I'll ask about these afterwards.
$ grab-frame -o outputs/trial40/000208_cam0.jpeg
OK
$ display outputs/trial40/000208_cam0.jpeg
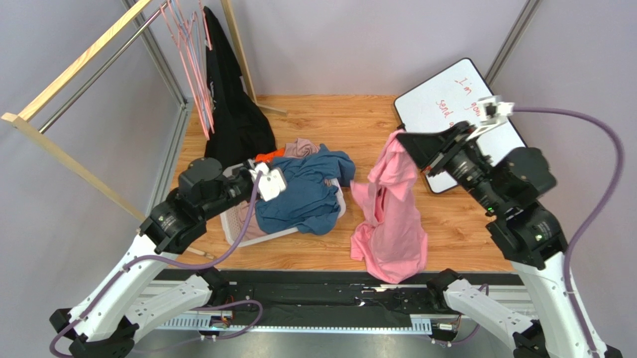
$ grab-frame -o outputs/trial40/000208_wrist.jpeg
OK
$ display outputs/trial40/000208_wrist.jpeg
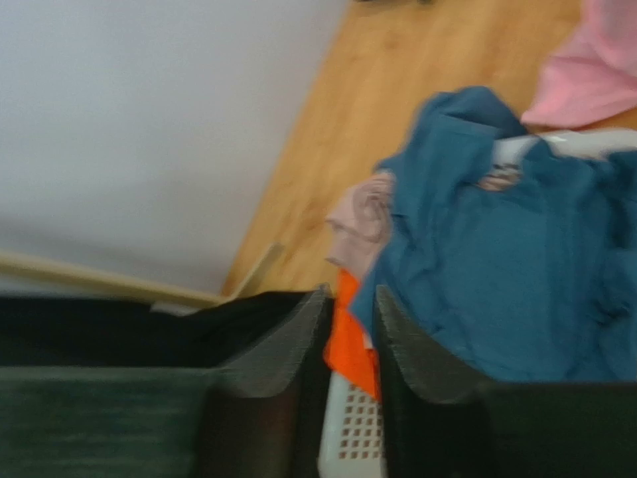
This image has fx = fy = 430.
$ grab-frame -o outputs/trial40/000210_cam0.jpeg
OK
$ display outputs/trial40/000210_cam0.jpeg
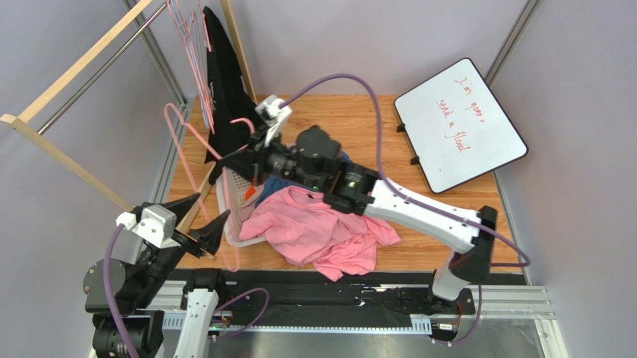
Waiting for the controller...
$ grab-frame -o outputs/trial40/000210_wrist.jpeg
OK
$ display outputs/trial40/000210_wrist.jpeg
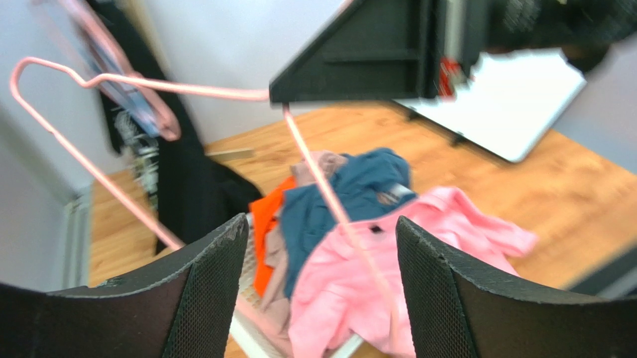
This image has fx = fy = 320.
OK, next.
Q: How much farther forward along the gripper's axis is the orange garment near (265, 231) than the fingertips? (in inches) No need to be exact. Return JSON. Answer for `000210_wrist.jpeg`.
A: {"value_in": 8}
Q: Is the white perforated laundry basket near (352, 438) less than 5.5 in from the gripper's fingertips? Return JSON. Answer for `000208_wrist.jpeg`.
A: {"value": false}
